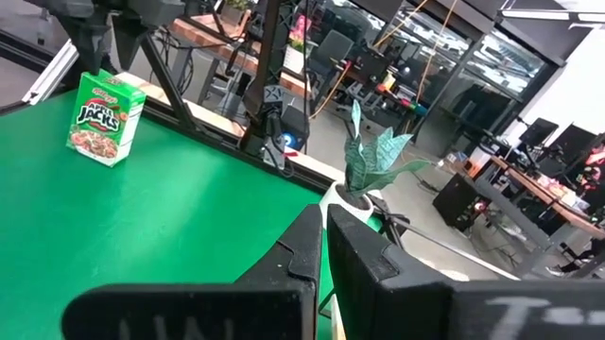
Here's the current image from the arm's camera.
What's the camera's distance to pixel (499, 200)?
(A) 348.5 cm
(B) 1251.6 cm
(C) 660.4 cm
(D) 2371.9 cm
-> (A) 348.5 cm
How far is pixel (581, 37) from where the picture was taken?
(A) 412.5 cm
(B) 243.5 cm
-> (A) 412.5 cm
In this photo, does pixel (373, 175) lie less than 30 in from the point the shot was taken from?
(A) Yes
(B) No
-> (A) Yes
